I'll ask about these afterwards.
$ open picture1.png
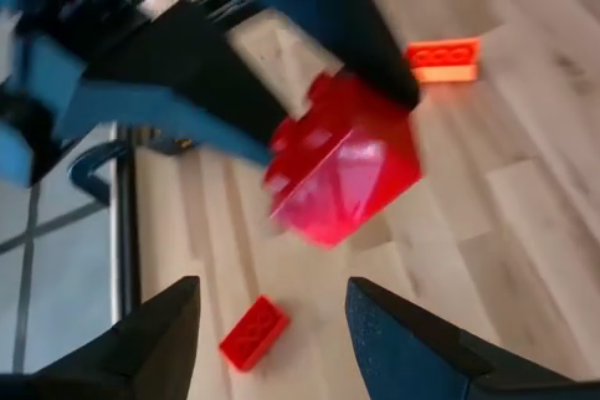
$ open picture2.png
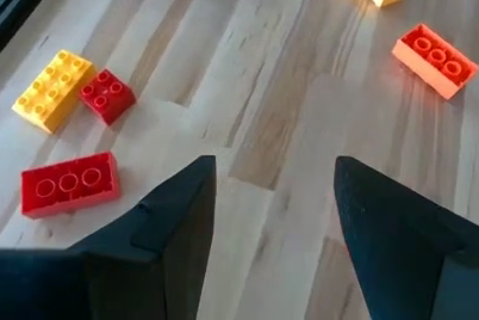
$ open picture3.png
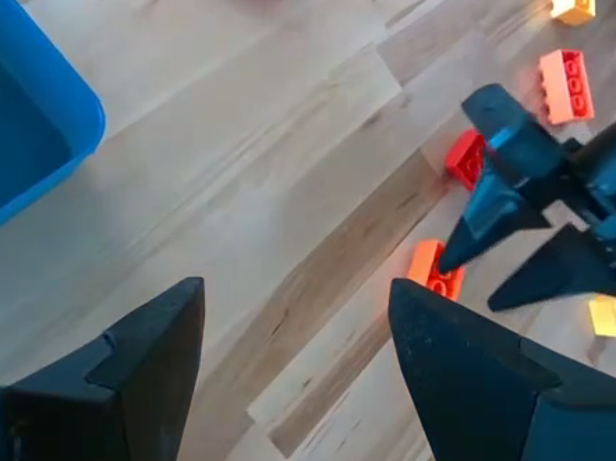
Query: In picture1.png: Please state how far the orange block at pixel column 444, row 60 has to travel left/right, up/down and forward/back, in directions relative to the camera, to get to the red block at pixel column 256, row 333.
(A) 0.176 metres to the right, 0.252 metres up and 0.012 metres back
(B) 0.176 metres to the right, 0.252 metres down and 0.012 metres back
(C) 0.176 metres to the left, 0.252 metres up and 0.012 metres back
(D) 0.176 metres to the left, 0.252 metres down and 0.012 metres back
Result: D
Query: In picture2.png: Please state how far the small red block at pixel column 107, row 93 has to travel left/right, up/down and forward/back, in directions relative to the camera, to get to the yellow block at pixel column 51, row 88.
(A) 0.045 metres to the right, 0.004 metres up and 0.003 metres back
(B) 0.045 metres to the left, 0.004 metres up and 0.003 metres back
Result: B
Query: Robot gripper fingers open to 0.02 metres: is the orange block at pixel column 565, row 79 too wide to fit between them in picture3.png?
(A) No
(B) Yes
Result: B
